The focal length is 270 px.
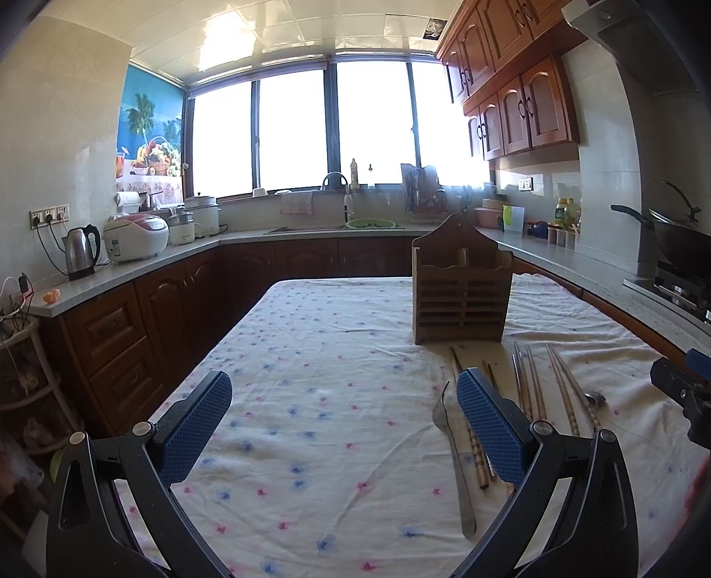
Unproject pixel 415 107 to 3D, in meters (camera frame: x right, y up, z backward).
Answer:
(0.594, 1.486, -1.801)

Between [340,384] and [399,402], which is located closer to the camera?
[399,402]

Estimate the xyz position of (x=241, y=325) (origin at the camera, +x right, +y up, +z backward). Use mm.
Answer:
(-180, -60, -469)

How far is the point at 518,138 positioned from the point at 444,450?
1515 millimetres

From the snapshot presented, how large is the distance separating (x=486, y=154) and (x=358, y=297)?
1.57 m

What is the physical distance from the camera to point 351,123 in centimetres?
189.9

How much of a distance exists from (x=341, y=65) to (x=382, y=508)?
2598 millimetres

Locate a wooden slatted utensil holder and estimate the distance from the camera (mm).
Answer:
[460,296], 359 mm

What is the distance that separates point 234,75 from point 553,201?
2.64 meters

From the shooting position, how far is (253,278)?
1548mm

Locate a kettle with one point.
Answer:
(82,251)

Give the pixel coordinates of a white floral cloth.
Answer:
(320, 383)

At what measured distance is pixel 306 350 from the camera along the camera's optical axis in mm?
383

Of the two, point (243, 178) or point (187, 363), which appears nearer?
point (187, 363)

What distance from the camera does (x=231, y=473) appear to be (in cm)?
18.0

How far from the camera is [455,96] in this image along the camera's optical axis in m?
1.51

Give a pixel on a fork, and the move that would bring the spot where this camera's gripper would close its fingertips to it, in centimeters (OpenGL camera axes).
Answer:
(451, 458), offset (9.3, -10.6, -5.8)

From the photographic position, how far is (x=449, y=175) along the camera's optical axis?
193.8cm

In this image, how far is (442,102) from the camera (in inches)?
69.54

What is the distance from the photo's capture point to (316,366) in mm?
342

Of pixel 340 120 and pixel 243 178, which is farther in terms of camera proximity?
pixel 243 178
